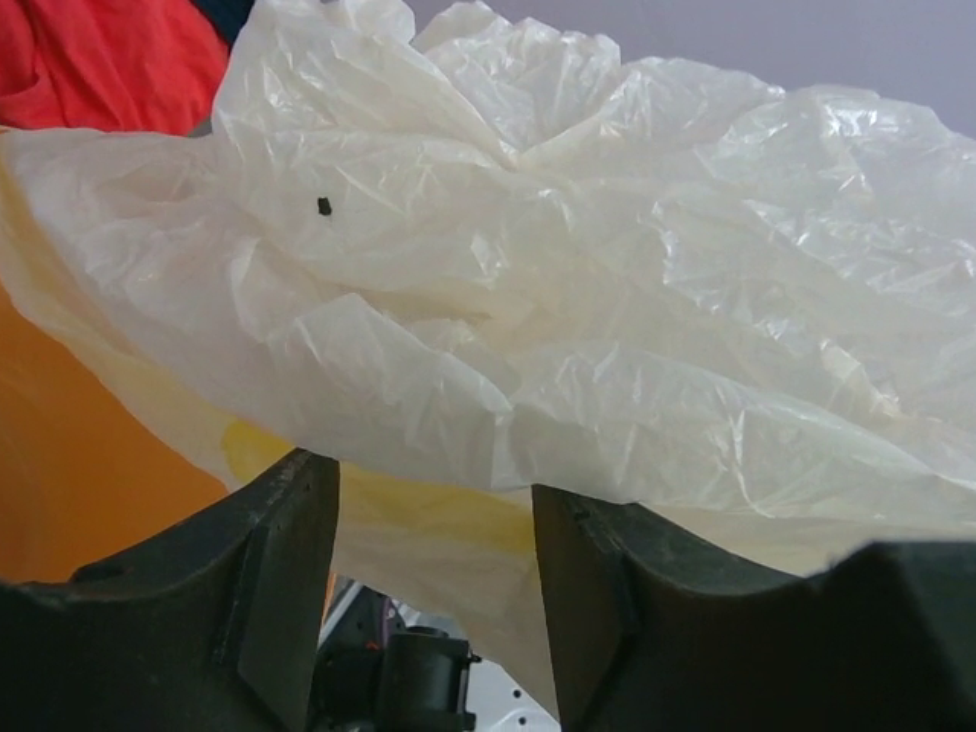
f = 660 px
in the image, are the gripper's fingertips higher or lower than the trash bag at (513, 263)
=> Lower.
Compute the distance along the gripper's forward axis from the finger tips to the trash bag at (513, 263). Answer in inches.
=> 0.8 inches.
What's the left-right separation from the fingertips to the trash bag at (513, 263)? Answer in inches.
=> Right 0.7 inches.
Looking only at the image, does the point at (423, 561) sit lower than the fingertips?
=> Yes.
